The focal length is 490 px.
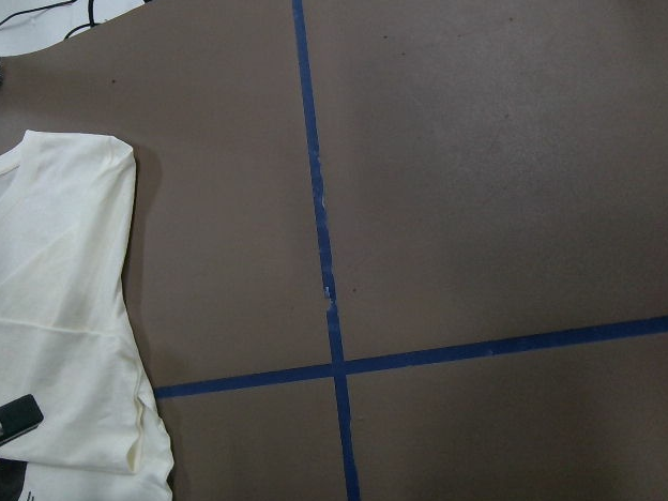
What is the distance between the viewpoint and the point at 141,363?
44.4cm

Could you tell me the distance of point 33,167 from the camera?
1.775 ft

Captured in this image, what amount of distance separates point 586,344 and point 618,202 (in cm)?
9.7

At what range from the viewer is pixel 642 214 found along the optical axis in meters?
0.324

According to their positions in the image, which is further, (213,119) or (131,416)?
(213,119)

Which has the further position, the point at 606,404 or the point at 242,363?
the point at 242,363

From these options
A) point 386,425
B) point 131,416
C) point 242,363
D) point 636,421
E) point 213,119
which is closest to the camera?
point 636,421

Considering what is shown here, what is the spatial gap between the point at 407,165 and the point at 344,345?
14.9 centimetres

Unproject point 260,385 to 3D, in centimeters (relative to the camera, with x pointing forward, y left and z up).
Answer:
(39.8, 5.9, -10.9)

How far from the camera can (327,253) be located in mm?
399

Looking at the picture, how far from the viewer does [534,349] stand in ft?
1.091

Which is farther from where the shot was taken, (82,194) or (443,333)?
(82,194)

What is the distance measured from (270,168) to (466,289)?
0.646ft

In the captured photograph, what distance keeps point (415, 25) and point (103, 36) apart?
350 mm

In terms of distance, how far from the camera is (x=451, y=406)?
345 mm

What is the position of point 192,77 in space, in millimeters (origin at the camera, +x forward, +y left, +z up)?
(485, 139, 169)

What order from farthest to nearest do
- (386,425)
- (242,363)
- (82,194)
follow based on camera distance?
(82,194), (242,363), (386,425)

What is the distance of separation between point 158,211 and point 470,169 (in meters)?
0.286

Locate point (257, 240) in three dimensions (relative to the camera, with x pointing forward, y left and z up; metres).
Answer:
(0.424, 0.065, 0.009)

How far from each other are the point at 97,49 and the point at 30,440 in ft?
1.329

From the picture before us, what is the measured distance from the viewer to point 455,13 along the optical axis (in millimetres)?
398

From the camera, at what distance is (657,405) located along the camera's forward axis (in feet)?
0.993

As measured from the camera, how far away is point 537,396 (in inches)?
12.87
